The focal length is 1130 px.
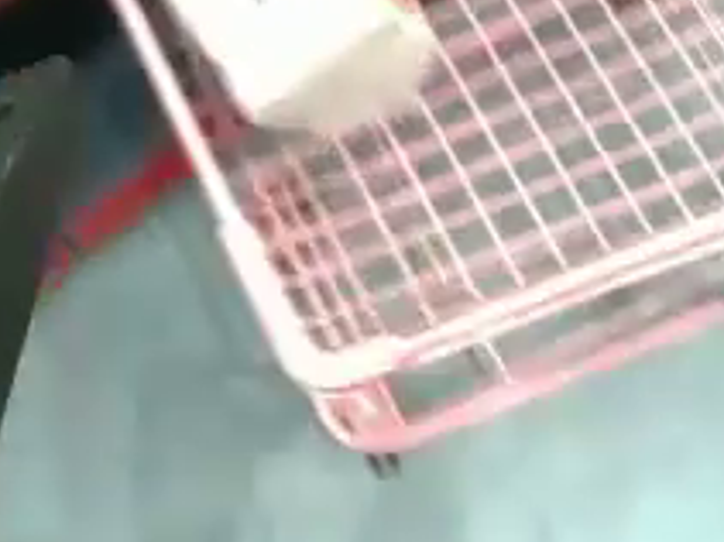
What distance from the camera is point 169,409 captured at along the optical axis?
1.14 meters

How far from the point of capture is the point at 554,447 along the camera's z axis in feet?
3.75

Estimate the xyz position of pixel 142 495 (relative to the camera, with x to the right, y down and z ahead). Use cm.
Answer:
(-21.3, 21.5, 113.9)

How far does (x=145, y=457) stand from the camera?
1.14m

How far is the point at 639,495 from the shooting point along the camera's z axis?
1141mm

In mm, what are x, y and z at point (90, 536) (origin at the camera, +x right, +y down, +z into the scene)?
(-261, 253, 1137)

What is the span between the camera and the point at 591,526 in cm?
113.8

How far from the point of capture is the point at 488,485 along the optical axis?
1.14m

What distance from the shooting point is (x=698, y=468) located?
114.3 cm

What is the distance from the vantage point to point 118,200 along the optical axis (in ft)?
3.57

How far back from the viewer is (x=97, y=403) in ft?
3.76

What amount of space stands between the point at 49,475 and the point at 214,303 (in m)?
0.23

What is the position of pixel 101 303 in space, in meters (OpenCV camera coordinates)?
(-0.260, 0.030, 1.150)

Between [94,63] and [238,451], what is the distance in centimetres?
40.6

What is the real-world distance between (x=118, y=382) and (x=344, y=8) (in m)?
0.75
